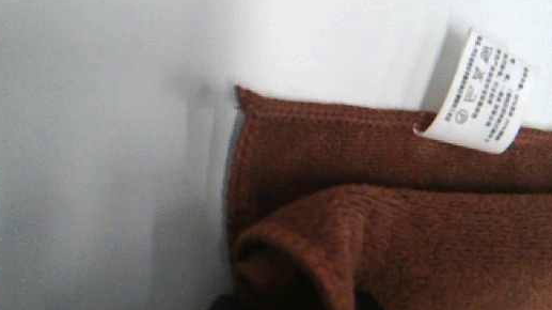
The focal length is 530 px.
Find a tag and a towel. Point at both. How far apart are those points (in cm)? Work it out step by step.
Tag: at (482, 90), depth ≈ 14.1 cm
Towel: at (462, 249), depth ≈ 13.4 cm
Difference in the image plane ≈ 4.2 cm
Depth difference = 14.1 − 13.4 = 0.7 cm
Total distance = √(difference in the image plane² + depth difference²) = √(4.2² + 0.7²) = 4.3 cm
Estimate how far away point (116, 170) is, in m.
0.113
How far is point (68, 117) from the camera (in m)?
0.108
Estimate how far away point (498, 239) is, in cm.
13.9
